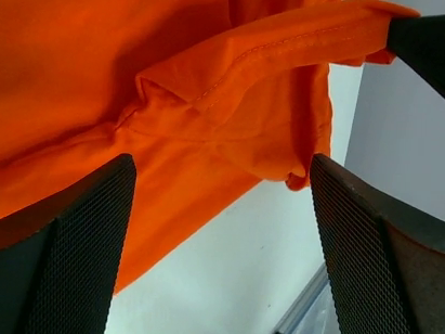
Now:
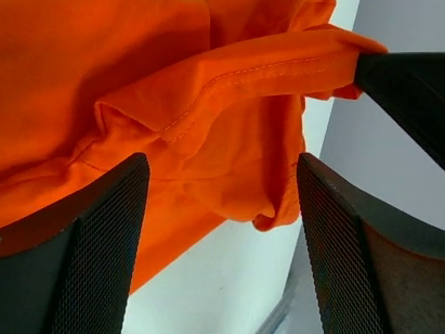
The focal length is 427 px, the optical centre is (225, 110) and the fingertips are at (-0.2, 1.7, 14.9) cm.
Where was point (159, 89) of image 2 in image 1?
[192, 64]
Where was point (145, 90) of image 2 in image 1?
[179, 65]
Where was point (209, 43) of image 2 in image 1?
[229, 14]
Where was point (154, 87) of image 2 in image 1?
[186, 62]
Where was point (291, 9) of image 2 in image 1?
out of view
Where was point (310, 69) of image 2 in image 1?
[339, 38]
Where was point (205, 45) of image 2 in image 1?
[225, 16]
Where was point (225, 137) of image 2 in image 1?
[256, 102]
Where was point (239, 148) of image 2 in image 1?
[269, 111]
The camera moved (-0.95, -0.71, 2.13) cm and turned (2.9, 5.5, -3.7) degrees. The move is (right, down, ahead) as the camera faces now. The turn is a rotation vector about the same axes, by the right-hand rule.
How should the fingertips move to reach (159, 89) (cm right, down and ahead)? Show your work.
Same point in image 1: (192, 64)
Lens distortion: too large to triangulate
Depth by eye ≈ 18.3 cm
Right of the camera = (x − centre x) × depth / focal length = (159 − 225) × 18.3 / 427 = -2.8 cm
Down from the camera = (y − centre y) × depth / focal length = (89 − 110) × 18.3 / 427 = -0.9 cm
From the fingertips = (right, down, depth) − fingertips = (-2.8, -0.9, 18.3) − (-0.2, 1.7, 14.9) = (-2.6, -2.6, 3.4) cm
If I closed now, would that point be between the fingertips? no
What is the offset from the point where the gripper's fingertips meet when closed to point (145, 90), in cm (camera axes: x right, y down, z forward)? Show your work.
Same point in image 1: (179, 65)
Lens distortion: too large to triangulate
Depth by eye ≈ 18.2 cm
Right of the camera = (x − centre x) × depth / focal length = (145 − 225) × 18.2 / 427 = -3.4 cm
Down from the camera = (y − centre y) × depth / focal length = (90 − 110) × 18.2 / 427 = -0.9 cm
From the fingertips = (right, down, depth) − fingertips = (-3.4, -0.9, 18.2) − (-0.2, 1.7, 14.9) = (-3.2, -2.6, 3.3) cm
If I closed now, would that point be between the fingertips? no
